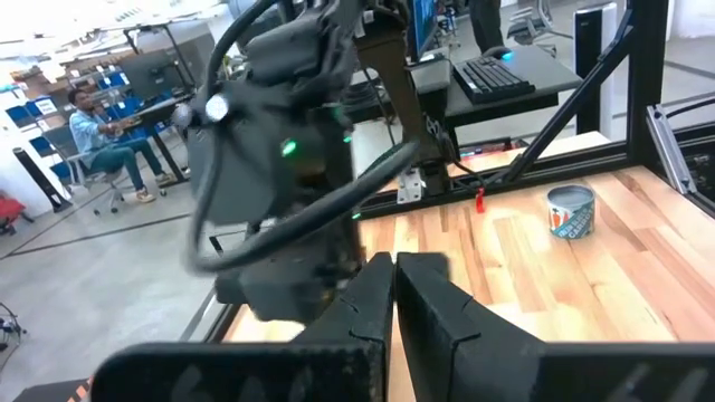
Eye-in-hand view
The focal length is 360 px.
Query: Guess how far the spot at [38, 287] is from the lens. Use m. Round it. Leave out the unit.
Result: 3.2
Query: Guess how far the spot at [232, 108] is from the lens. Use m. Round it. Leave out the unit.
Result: 0.2
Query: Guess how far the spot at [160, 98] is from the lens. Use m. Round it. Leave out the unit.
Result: 4.0
